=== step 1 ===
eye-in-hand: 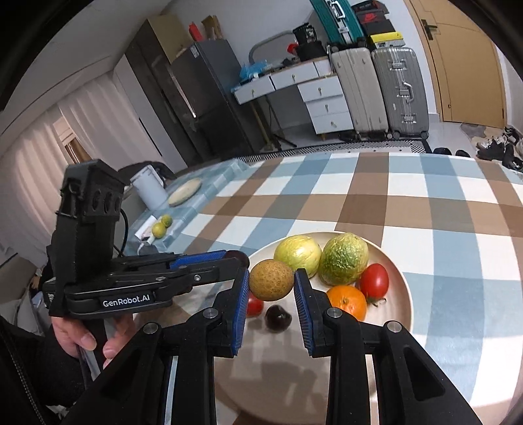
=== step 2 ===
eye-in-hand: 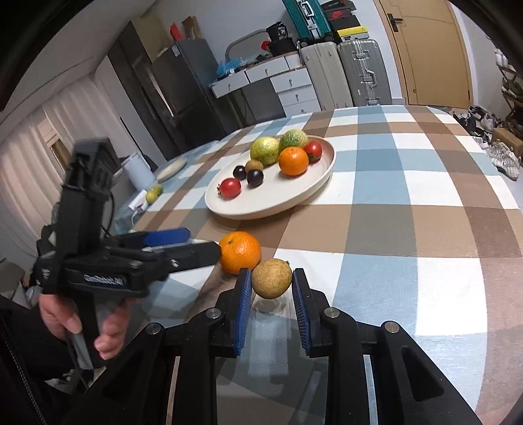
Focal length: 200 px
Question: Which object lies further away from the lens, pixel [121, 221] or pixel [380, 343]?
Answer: Pixel [121, 221]

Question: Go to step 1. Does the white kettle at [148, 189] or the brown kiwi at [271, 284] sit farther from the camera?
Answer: The white kettle

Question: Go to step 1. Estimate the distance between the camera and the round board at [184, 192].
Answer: 90.0 centimetres

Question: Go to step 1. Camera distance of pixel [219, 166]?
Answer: 105.6 centimetres

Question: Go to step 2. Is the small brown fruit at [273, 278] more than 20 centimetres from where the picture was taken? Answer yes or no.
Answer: No

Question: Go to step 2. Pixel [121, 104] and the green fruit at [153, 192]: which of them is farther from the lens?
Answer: Pixel [121, 104]

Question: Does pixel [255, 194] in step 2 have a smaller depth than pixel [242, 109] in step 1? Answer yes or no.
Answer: Yes

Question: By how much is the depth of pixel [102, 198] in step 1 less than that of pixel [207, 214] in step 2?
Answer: 20.6 centimetres

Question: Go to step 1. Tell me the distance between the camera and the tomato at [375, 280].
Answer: 15.5 centimetres

